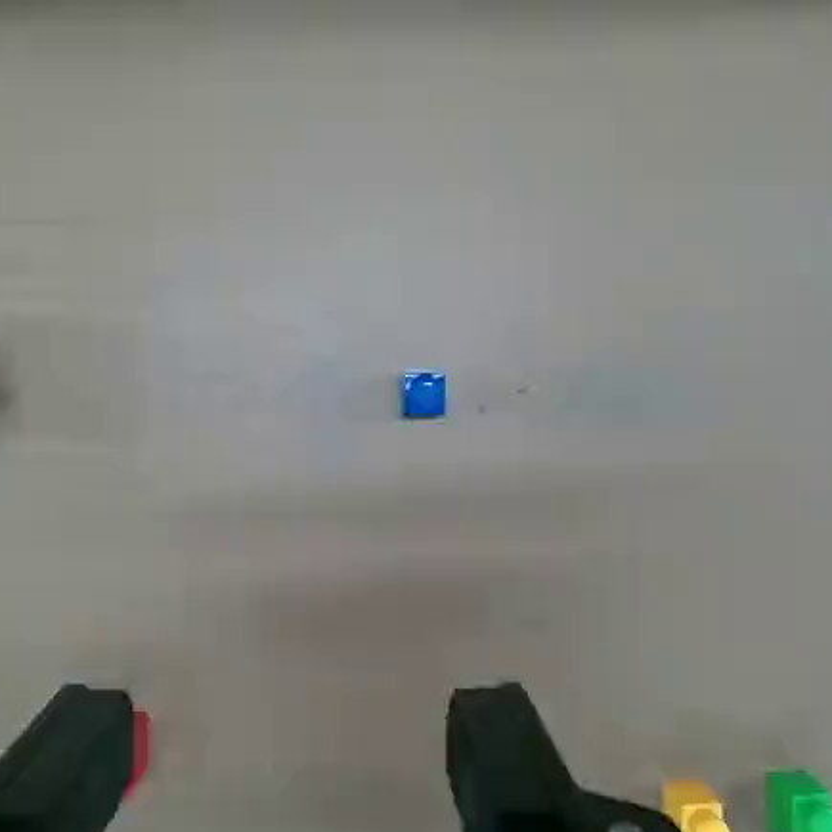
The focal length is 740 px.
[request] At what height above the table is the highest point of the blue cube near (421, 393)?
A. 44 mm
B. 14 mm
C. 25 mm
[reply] A. 44 mm
